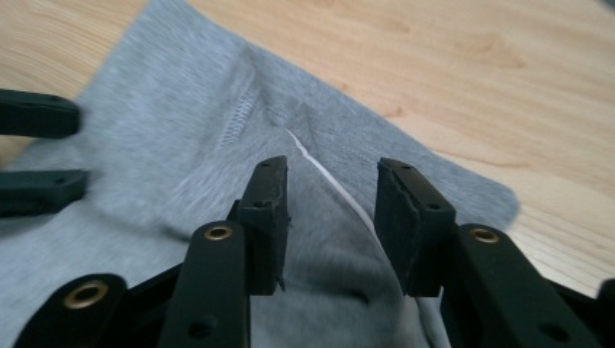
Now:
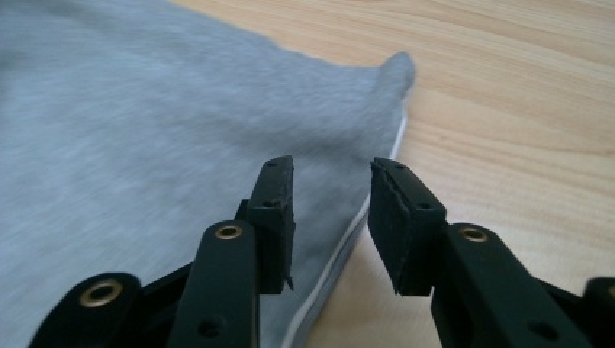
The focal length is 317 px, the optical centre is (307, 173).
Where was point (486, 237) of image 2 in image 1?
on the gripper
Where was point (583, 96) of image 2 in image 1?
out of view
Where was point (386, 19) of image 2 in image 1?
[525, 91]
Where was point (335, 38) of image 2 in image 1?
[470, 110]
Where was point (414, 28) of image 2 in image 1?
[557, 105]
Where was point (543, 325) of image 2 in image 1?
on the gripper
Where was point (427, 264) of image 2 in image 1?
on the gripper
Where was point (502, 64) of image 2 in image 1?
out of view
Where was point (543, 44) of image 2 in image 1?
out of view
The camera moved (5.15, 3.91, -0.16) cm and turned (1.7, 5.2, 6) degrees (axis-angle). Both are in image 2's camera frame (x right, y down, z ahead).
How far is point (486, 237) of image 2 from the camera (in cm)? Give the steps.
In image 1: it moves with the camera, so can't triangulate
Depth by eye ~ 6.8 cm
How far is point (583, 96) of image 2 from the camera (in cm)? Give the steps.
In image 1: out of view, so can't triangulate
Depth by eye ~ 15.4 cm
